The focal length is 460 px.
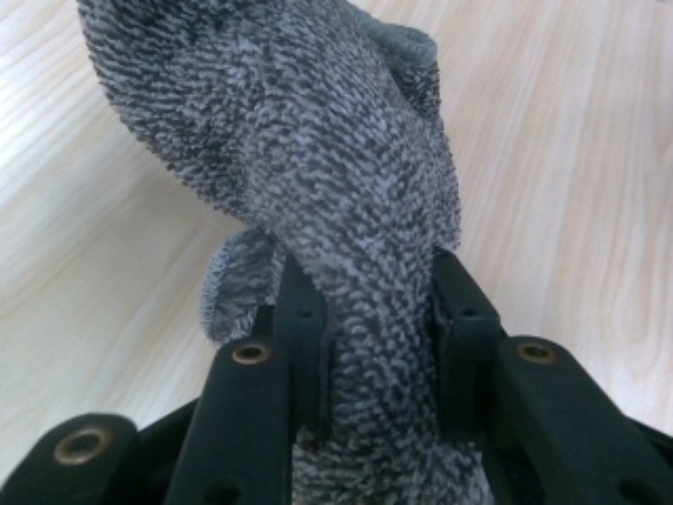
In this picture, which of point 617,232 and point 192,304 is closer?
point 192,304

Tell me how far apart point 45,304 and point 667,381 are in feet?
0.693

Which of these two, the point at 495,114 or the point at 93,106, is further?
the point at 495,114

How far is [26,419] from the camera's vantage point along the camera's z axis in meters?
0.121

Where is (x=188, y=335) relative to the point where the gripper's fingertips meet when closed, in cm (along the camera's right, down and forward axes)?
(-5.2, 1.8, 2.6)

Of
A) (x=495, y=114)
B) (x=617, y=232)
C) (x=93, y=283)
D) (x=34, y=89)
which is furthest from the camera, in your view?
(x=495, y=114)

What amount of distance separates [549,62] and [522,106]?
0.043 meters

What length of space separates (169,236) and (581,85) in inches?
8.51

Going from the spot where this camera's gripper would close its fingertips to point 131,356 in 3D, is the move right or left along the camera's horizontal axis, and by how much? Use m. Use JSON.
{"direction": "left", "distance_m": 0.068}

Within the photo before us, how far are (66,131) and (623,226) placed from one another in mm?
227

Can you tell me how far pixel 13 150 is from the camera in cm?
15.9

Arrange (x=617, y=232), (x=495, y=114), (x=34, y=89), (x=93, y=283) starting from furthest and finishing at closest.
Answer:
(x=495, y=114), (x=617, y=232), (x=34, y=89), (x=93, y=283)

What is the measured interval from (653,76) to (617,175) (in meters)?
0.087

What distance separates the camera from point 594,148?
0.707 ft

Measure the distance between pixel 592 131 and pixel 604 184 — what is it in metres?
0.032

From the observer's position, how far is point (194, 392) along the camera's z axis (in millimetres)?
133

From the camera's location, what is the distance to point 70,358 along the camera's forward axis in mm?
131

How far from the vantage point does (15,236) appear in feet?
0.474

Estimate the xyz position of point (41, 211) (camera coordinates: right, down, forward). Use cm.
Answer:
(-10.0, -1.4, 15.0)

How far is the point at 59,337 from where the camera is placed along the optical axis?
0.133m

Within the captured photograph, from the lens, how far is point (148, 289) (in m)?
0.145

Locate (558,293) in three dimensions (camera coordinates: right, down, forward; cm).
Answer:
(8.3, 1.5, 17.4)

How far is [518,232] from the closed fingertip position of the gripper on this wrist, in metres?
0.097

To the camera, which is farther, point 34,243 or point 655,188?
point 655,188

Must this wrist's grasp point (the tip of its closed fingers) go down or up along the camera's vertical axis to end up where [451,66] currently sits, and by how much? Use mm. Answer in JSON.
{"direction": "up", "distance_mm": 99}

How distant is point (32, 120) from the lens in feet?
0.544

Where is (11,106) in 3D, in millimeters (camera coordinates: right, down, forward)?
(-122, -55, 167)
